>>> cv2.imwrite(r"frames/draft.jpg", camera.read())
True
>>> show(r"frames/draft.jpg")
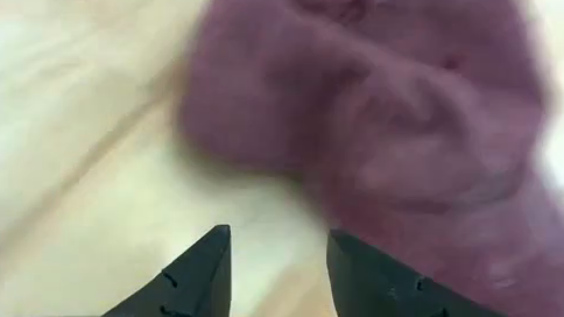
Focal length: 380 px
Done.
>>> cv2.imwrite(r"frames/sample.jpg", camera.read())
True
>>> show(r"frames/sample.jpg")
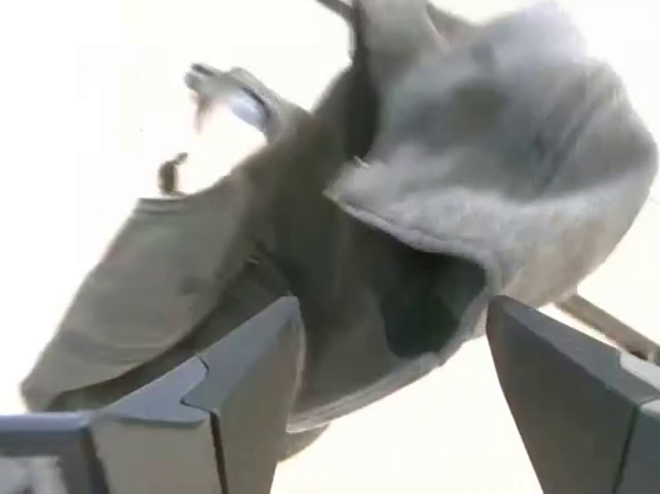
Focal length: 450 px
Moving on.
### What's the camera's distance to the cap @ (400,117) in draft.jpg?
Looking through the camera, the cap @ (400,117) in draft.jpg is about 7.4 in away.

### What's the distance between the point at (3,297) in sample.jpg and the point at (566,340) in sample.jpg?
distance from the point at (3,297) in sample.jpg to the point at (566,340) in sample.jpg is roughly 14.2 in

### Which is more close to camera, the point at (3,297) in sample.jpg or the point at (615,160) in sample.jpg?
When the point at (3,297) in sample.jpg and the point at (615,160) in sample.jpg are compared by distance to the camera, the closer is the point at (615,160) in sample.jpg.

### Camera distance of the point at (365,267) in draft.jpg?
From where the picture was taken, the point at (365,267) in draft.jpg is about 3.2 in away.

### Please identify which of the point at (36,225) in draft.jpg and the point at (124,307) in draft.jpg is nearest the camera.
Depth-wise, of the point at (36,225) in draft.jpg and the point at (124,307) in draft.jpg, the nearer is the point at (124,307) in draft.jpg.

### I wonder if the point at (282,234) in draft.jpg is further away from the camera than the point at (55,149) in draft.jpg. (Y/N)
Y.

